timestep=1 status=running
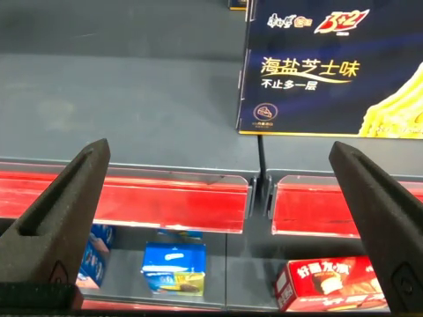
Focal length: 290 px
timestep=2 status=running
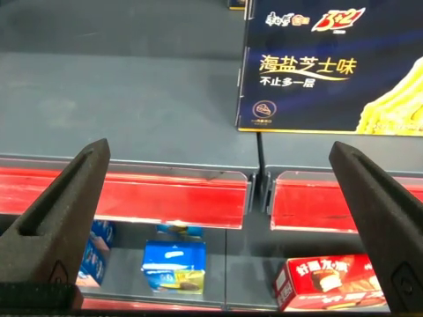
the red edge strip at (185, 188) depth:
20.2 centimeters
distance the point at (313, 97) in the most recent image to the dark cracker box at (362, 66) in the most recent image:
3.4 centimeters
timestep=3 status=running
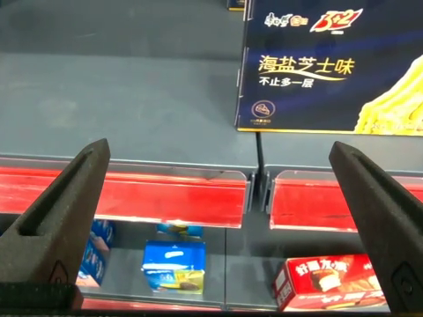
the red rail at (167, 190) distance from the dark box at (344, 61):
14.3 centimeters
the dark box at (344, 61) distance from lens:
18.1 centimeters
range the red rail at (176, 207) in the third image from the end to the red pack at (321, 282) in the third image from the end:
34.1 centimeters
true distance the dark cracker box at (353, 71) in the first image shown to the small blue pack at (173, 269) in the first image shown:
36.1 centimeters
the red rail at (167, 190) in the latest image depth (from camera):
20.5 centimeters
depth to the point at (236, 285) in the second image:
53.6 centimeters
